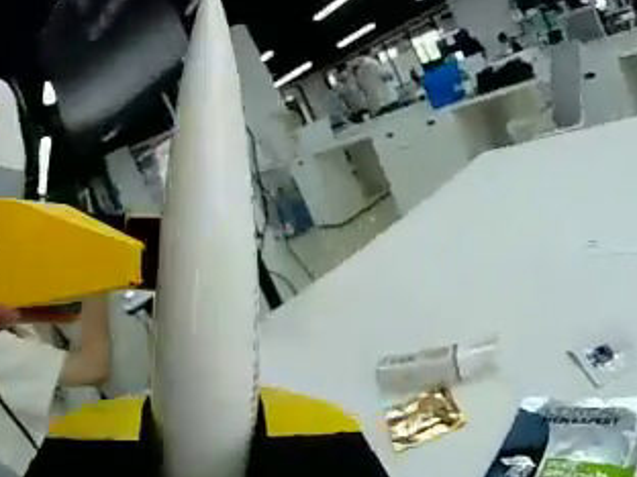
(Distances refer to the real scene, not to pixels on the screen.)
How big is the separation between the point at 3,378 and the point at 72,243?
71.7 centimetres

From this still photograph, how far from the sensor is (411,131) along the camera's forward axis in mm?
2858

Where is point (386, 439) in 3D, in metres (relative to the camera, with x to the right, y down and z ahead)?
(0.069, 0.177, 0.354)

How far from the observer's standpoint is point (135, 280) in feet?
0.271

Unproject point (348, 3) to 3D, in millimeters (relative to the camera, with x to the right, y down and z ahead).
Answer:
(558, -3156, 5279)

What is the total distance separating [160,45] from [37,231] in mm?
651

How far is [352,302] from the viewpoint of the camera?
66.5 centimetres

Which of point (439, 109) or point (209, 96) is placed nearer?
point (209, 96)

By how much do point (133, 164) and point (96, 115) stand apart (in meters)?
4.586

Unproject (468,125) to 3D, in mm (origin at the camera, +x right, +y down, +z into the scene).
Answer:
(991, -687, 2595)

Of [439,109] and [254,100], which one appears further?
[254,100]

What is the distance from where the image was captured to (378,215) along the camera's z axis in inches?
155.92

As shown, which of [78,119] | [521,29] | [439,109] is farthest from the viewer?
[521,29]

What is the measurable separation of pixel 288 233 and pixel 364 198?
0.873 m

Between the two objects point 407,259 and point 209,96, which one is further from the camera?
point 407,259

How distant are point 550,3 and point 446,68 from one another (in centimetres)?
311.2

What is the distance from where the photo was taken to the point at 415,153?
2921 mm

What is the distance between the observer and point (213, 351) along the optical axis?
8.5 centimetres

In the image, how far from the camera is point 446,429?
0.335 meters

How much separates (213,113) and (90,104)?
3.010ft

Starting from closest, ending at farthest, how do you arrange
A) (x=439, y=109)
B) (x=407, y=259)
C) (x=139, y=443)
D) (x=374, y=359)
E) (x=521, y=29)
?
(x=139, y=443) < (x=374, y=359) < (x=407, y=259) < (x=439, y=109) < (x=521, y=29)

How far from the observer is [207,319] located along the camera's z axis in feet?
0.280

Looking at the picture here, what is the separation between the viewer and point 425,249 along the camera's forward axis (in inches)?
29.07
